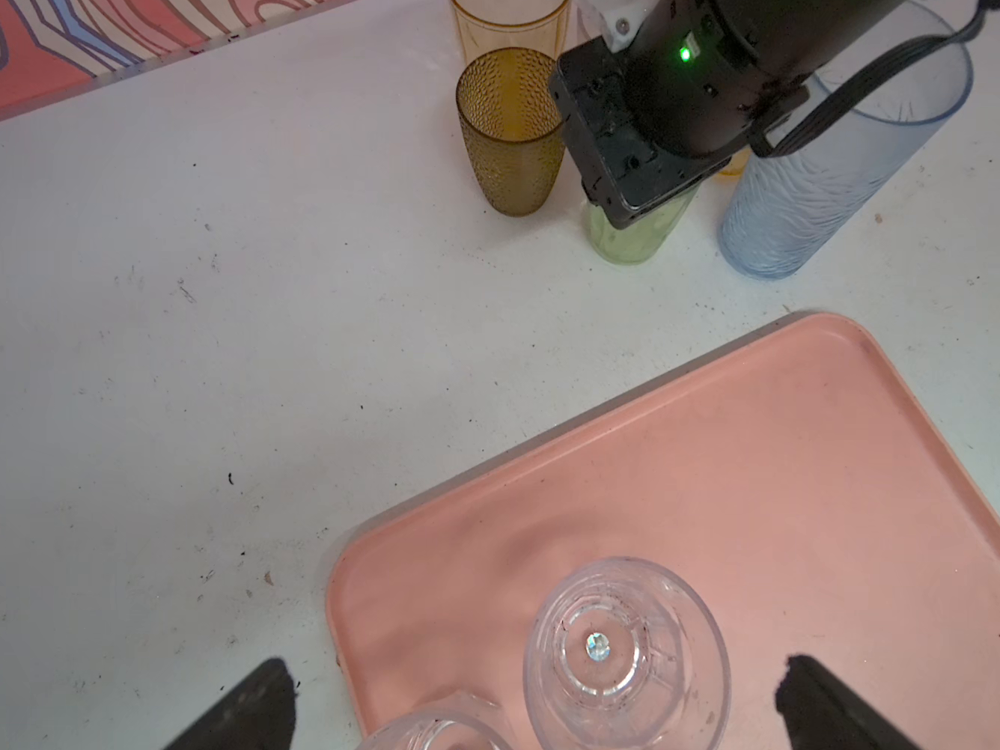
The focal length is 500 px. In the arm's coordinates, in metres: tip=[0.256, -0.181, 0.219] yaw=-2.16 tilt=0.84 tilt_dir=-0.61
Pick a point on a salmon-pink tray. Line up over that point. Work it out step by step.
Salmon-pink tray: pixel (775, 476)
Where the gripper would land: (523, 643)
Offset right in the picture ≈ 0.159 m
Offset up in the picture ≈ 0.090 m
Picture right, in the arm's axes = (cos(yaw), sin(yaw)) = (cos(-2.16), sin(-2.16)) = (-0.556, -0.831)
Picture up, in the arm's axes = (-sin(yaw), cos(yaw)) = (0.831, -0.556)
Move = offset right × picture right + offset up × picture up = 0.159 × (-0.556, -0.831) + 0.090 × (0.831, -0.556) = (-0.014, -0.182) m
Goal = tip + move = (0.256, -0.181) + (-0.014, -0.182) = (0.242, -0.363) m
Distance to move = √((-0.014)² + (-0.182)²) = 0.183 m
Lined up before the move (within 0.02 m)? 0.183 ≥ 0.02, so no
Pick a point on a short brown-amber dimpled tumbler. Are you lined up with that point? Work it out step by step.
Short brown-amber dimpled tumbler: pixel (505, 148)
Where the gripper would land: (523, 643)
Offset right in the picture ≈ -0.013 m
Offset up in the picture ≈ 0.257 m
Picture right, in the arm's axes = (cos(yaw), sin(yaw)) = (cos(-2.16), sin(-2.16)) = (-0.556, -0.831)
Picture up, in the arm's axes = (-sin(yaw), cos(yaw)) = (0.831, -0.556)
Move = offset right × picture right + offset up × picture up = -0.013 × (-0.556, -0.831) + 0.257 × (0.831, -0.556) = (0.221, -0.132) m
Goal = tip + move = (0.256, -0.181) + (0.221, -0.132) = (0.477, -0.313) m
Distance to move = √(0.221² + (-0.132)²) = 0.257 m
Lined up (within 0.02 m)? 0.257 ≥ 0.02, so no
